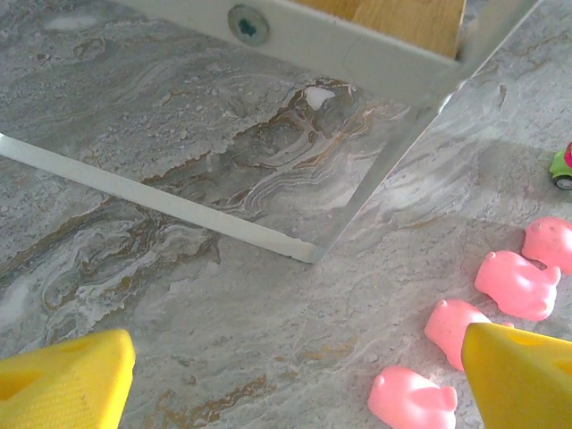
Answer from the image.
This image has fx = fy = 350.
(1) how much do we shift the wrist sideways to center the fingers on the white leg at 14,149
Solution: From here, 16.7 cm to the left.
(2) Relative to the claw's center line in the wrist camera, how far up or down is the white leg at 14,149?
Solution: Just 1.8 cm up.
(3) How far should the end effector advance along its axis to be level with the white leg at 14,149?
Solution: About 13.3 cm along the axis.
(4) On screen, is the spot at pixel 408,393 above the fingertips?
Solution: No.
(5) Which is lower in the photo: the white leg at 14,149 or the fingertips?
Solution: The fingertips are lower in the photo.
